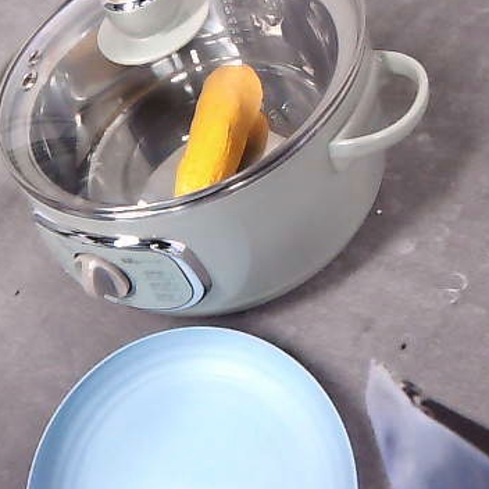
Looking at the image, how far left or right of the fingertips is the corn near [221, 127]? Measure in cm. 4 cm right to line up with the corn near [221, 127].
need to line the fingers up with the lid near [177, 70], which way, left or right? Right, as far as I can tell.
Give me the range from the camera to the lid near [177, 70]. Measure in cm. The camera is 49 cm from the lid near [177, 70].
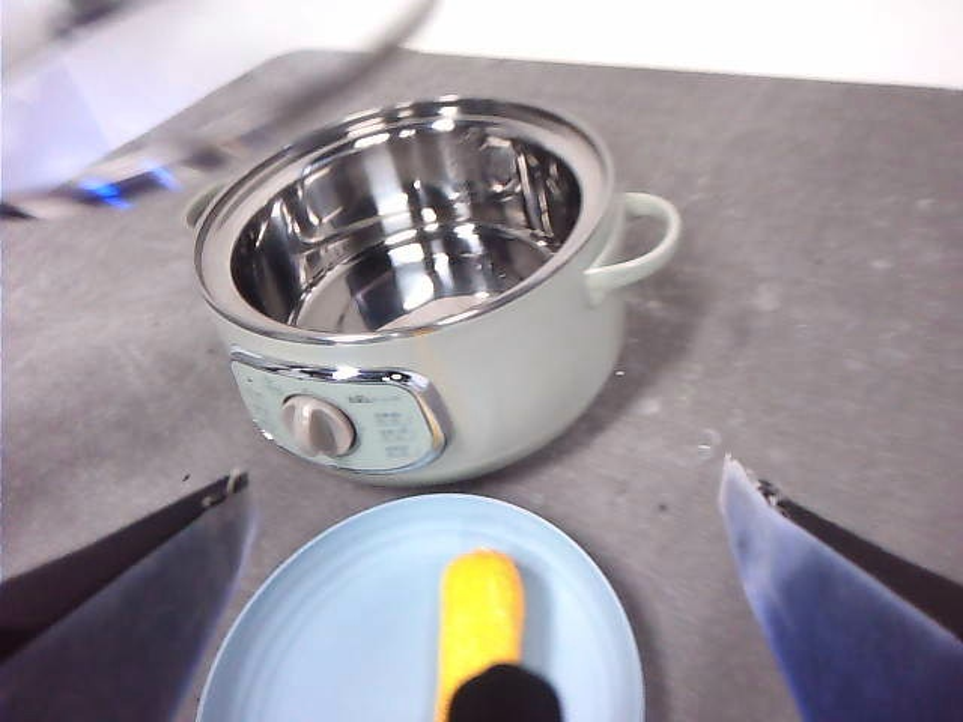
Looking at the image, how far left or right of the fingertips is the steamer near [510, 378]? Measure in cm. 1 cm right to line up with the steamer near [510, 378].
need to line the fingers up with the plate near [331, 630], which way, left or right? Left, as far as I can tell.
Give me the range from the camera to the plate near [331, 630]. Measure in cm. The camera is 35 cm from the plate near [331, 630].
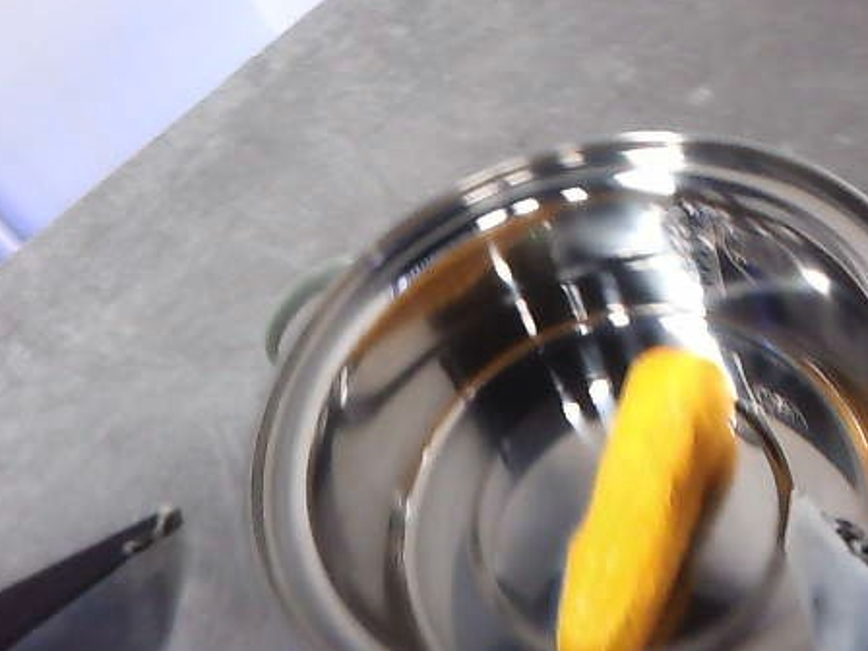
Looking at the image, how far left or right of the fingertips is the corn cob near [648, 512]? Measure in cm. 5 cm right to line up with the corn cob near [648, 512].
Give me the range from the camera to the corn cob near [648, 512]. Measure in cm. The camera is 31 cm from the corn cob near [648, 512].
